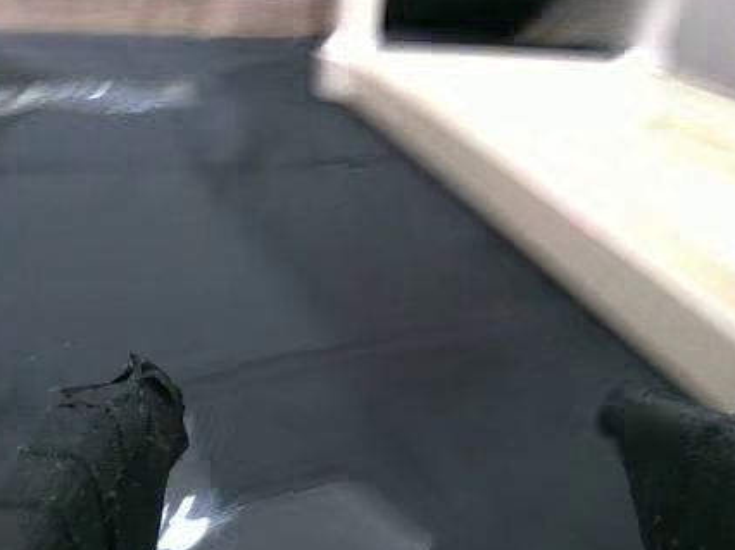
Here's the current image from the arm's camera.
The distance from the camera to point [323, 547] is 180 millimetres.
The distance from the camera to point [456, 547] is 185 millimetres.
The distance from the camera to point [230, 419] is 219 millimetres.
The distance from the camera to point [504, 392] is 250 millimetres.
The distance from the camera to point [204, 131] is 447 millimetres.
The distance from the camera to point [380, 249] is 335 millimetres.
